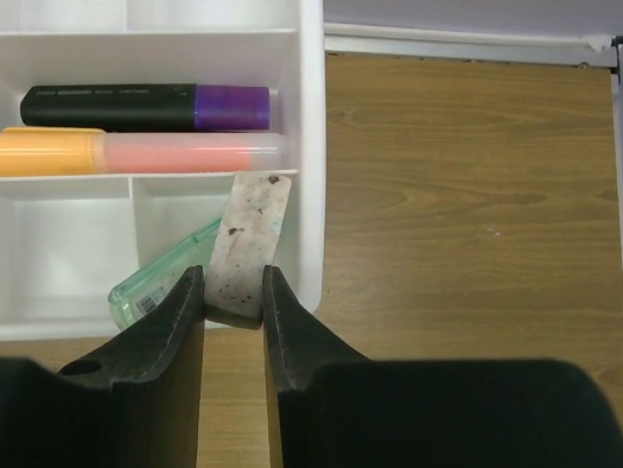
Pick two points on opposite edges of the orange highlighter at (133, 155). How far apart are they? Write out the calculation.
Actual span ≈ 1.5 cm
Opposite edges: (133, 133), (133, 172)
Apparent span = 172 - 133 = 39 px
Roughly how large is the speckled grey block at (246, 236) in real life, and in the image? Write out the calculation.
Actual span ≈ 5.0 cm
Opposite edges: (228, 323), (261, 172)
Apparent span = √((261 - 228)² + (323 - 172)²) = 155 px
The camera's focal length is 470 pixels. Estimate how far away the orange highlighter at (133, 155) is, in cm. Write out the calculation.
Depth = focal length × actual span / apparent span = 470 × 1.5 / 39 = 18.1 cm
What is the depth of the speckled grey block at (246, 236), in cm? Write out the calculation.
Depth = focal length × actual span / apparent span = 470 × 5.0 / 155 = 15.2 cm
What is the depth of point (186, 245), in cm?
18.6
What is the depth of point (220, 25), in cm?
22.0
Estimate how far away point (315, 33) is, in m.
0.161
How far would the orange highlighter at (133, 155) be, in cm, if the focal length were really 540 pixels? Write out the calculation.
Depth = focal length × actual span / apparent span = 540 × 1.5 / 39 = 20.8 cm
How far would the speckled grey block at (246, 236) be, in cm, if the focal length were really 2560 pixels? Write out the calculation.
Depth = focal length × actual span / apparent span = 2560 × 5.0 / 155 = 82.6 cm
